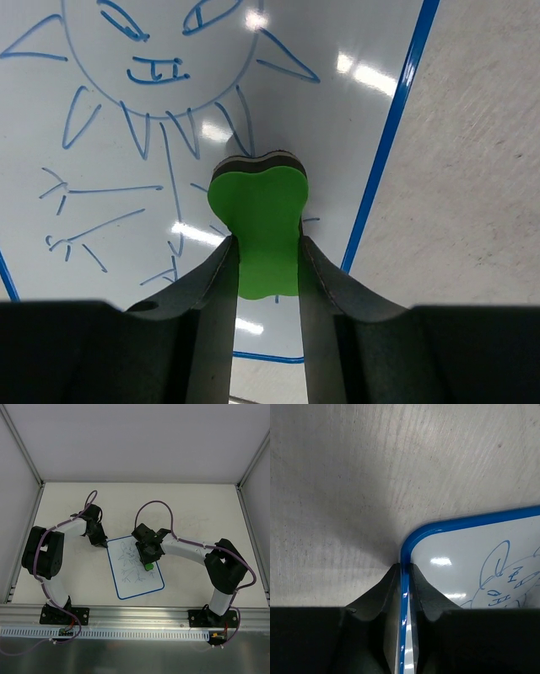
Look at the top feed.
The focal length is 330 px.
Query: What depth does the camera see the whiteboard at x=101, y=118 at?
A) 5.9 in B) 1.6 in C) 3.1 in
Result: A
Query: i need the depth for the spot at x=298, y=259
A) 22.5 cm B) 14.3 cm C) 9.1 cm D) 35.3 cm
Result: B
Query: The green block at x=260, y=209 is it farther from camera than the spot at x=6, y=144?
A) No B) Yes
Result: A
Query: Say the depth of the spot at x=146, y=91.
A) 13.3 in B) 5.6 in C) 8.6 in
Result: B
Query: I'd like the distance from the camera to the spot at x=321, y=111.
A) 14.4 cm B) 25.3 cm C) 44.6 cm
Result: A
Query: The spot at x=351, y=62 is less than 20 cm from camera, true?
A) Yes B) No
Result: A
